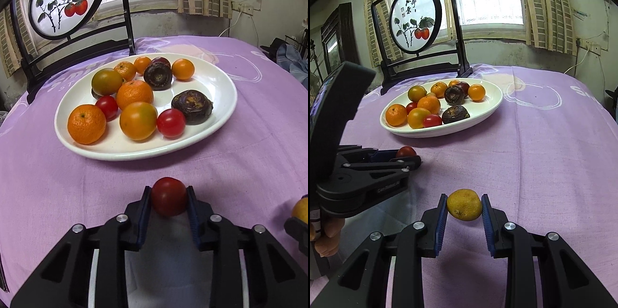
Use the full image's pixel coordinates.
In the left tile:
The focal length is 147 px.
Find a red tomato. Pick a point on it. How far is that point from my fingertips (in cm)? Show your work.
Where the fingertips would meet: at (167, 193), depth ~ 13.1 cm
Red tomato: at (169, 197), depth ~ 10.2 cm
Forward = object depth - fingertip depth = 10.2 - 13.1 = -2.9 cm
Right of the fingertips ~ 0.1 cm
Down from the fingertips ~ -0.5 cm
Straight-line distance = sqrt(forward**2 + right**2 + down**2) = sqrt((-2.9)**2 + 0.1**2 + (-0.5)**2) = 2.9 cm
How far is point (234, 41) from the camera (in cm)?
37.9
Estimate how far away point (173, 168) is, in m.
0.143
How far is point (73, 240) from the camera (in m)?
0.054
